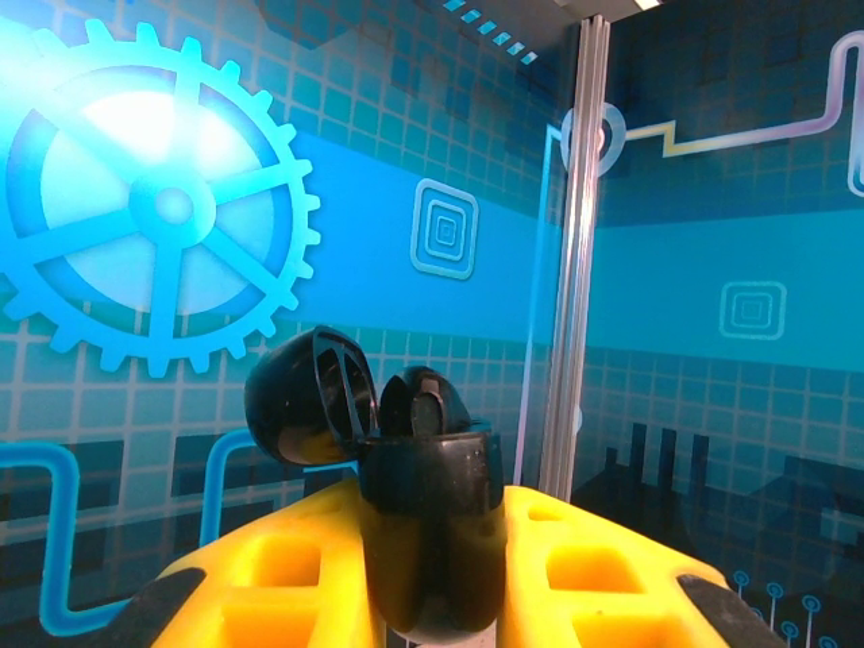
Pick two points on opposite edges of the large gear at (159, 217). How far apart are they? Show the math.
Real size: about 27.7 cm
Opposite edges: (159, 43), (159, 375)
Apparent size = 375 - 43 = 332 px
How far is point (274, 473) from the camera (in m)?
0.523
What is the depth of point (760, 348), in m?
0.670
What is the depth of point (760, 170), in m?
0.683
